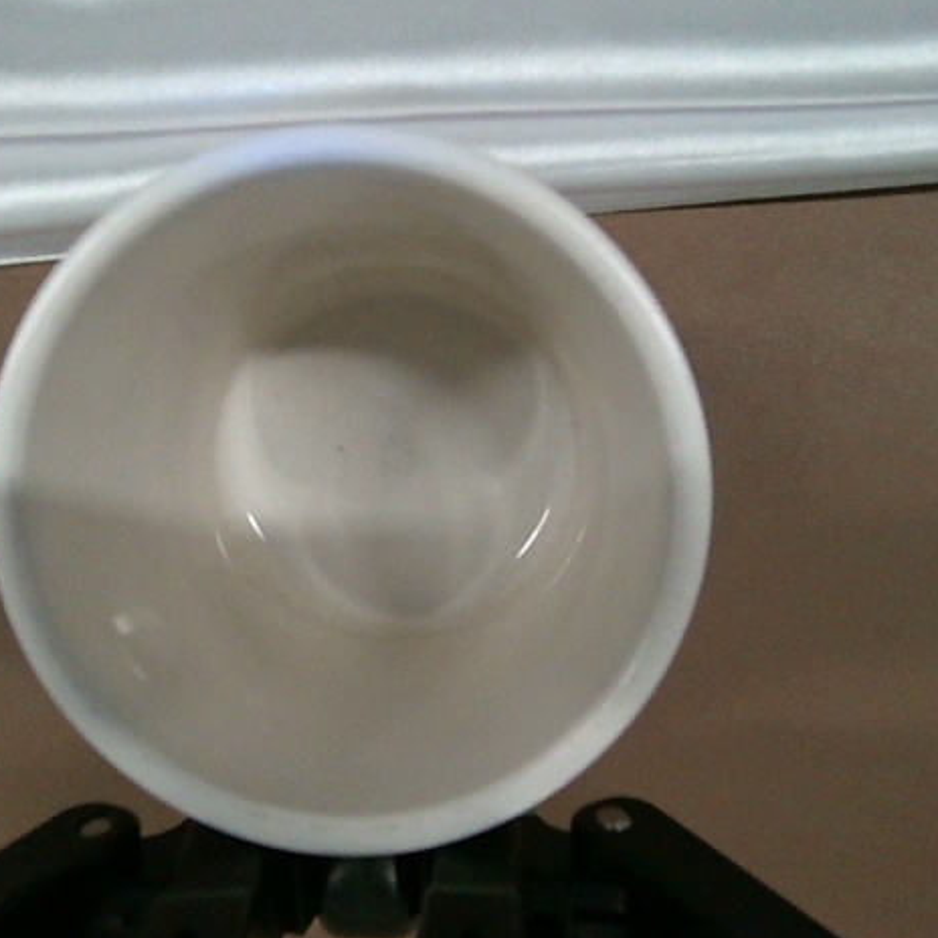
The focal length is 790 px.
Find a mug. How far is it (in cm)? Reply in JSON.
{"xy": [364, 502], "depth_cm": 18.5}
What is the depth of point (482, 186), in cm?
11.1
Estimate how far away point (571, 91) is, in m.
0.173
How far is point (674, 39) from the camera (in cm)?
17.1
